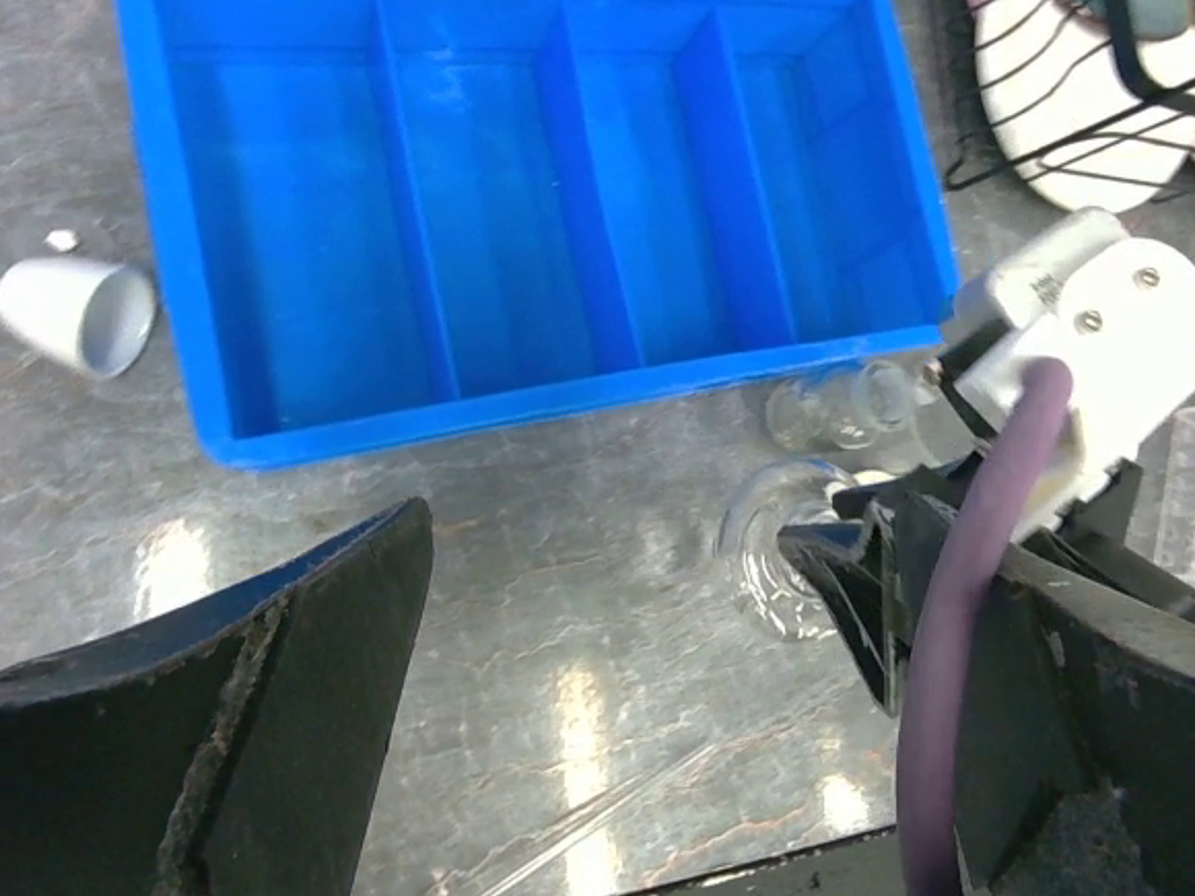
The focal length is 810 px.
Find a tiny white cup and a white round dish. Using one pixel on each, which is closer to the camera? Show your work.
Tiny white cup: pixel (85, 312), depth: about 31.5 cm
White round dish: pixel (1045, 69), depth: about 50.4 cm
Compare the depths: 31.5 < 50.4
Answer: tiny white cup
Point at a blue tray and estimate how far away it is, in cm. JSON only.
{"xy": [474, 184], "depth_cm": 40.0}
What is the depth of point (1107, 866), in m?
0.08
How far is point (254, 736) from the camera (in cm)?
8.5
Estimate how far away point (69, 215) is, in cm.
33.1
